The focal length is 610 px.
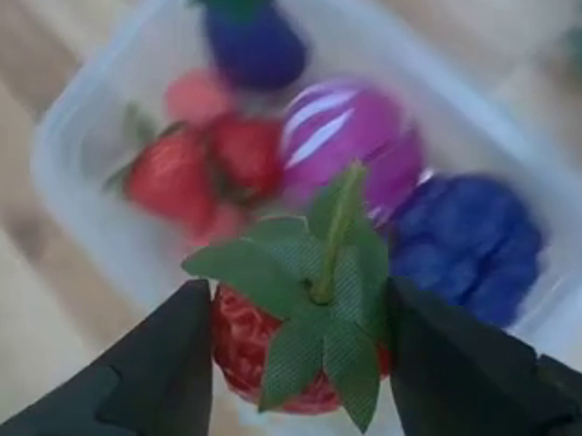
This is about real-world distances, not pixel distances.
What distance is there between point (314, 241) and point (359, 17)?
0.112 metres

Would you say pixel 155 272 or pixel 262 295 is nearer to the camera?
pixel 262 295

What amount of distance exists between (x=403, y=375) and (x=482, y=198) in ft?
0.363

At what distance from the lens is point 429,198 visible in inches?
7.91

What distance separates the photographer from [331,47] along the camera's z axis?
0.733 ft

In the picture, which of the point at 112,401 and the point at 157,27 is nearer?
the point at 112,401

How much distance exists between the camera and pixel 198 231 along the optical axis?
0.219 m

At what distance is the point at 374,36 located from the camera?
195 mm

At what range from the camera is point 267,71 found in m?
0.217

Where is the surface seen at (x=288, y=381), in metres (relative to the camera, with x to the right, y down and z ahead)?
(-0.001, 0.025, 0.094)

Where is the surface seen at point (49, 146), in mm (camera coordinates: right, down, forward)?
(-86, -26, 209)

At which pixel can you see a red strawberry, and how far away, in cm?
(284,347), 9.5 cm

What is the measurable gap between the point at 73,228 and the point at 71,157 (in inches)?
1.09

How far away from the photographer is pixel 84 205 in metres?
0.211

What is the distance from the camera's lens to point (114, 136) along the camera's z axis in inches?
8.93

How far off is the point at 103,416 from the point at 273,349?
3.7cm

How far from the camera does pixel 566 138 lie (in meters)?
0.234

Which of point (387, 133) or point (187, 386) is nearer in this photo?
point (187, 386)
